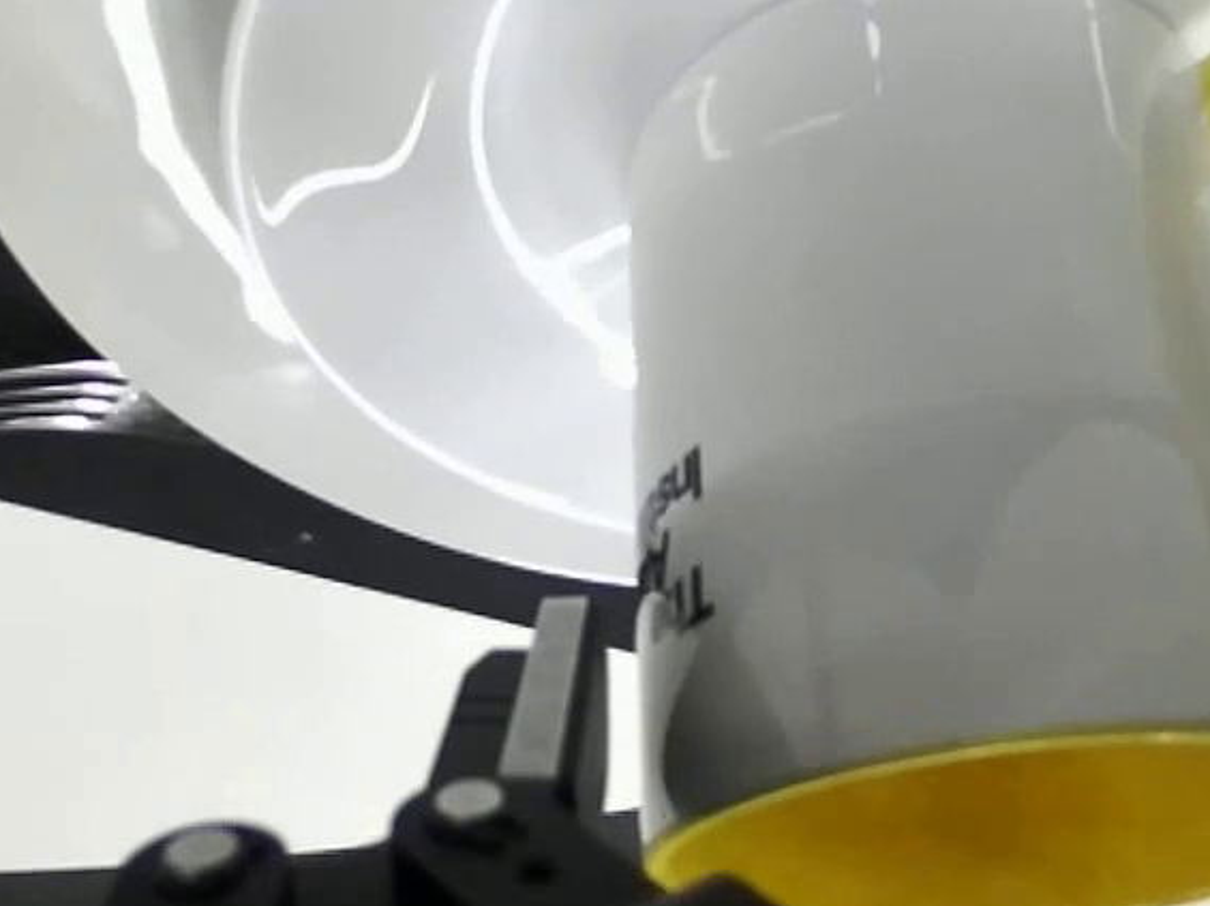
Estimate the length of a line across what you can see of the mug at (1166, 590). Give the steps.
Actual span ≈ 10.9 cm
Opposite edges: (1153, 15), (1174, 901)
Apparent span = sqrt((1174 - 1153)^2 + (901 - 15)^2) = 886 px
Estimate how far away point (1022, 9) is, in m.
0.173
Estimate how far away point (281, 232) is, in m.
0.189
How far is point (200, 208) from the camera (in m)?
0.192
